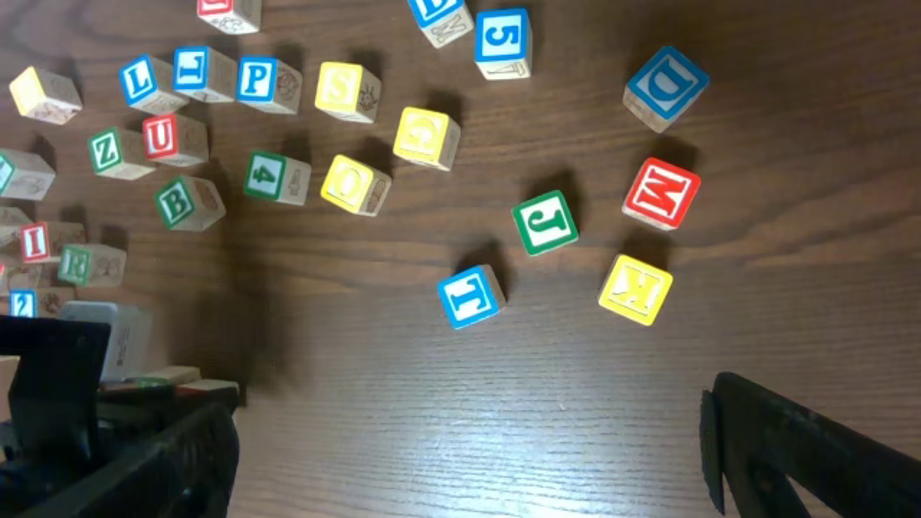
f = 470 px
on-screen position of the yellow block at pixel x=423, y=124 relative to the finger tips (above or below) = Above
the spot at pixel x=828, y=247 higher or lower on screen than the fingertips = Higher
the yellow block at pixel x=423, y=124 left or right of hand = Left
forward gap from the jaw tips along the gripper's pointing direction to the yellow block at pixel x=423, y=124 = 21.8 centimetres
